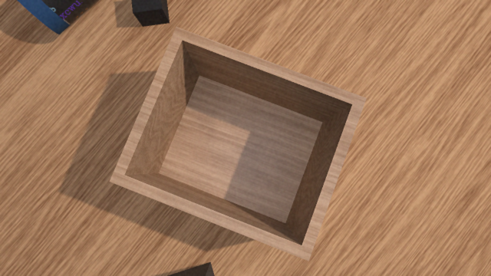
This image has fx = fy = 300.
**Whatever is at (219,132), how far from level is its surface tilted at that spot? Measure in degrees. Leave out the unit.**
0

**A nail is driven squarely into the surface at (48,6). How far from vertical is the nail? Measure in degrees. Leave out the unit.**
52

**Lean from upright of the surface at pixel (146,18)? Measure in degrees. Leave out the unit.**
0

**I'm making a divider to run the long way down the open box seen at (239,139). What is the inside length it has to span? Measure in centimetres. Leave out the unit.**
14

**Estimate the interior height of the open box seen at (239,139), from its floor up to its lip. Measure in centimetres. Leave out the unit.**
9

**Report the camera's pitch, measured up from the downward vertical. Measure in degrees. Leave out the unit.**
6

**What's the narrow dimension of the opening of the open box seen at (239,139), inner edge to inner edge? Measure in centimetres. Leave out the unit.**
11

